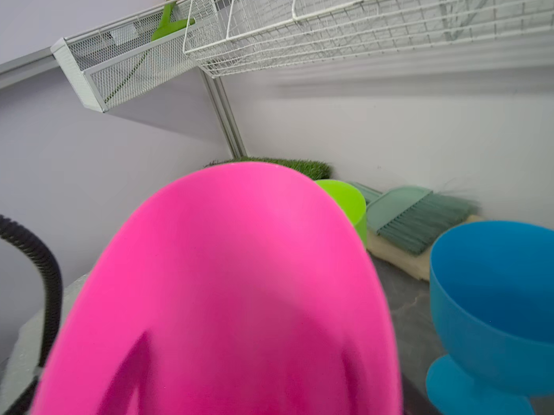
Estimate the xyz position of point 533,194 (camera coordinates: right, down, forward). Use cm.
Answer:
(31.6, -1.6, 37.6)

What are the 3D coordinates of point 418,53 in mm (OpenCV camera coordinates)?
(180, -187, 365)

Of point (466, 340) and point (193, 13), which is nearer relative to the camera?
point (466, 340)

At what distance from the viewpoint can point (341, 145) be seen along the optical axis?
0.53 metres

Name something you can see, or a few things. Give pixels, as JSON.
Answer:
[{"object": "pink goblet", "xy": [223, 297]}]

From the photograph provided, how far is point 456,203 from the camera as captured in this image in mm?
428

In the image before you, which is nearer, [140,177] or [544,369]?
[544,369]

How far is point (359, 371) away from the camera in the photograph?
73mm

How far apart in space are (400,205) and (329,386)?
411 mm

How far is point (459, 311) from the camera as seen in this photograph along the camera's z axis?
16.6cm

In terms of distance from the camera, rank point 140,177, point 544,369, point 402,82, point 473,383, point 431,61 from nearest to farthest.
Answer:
point 544,369, point 473,383, point 431,61, point 402,82, point 140,177

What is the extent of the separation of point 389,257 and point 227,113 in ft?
1.67

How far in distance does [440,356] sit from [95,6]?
0.72 meters

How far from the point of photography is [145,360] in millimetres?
80

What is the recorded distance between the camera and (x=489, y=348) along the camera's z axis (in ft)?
0.54

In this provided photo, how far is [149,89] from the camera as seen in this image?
42.4 centimetres

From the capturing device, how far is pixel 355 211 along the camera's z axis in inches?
9.80

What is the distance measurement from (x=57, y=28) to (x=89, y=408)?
1.953 ft
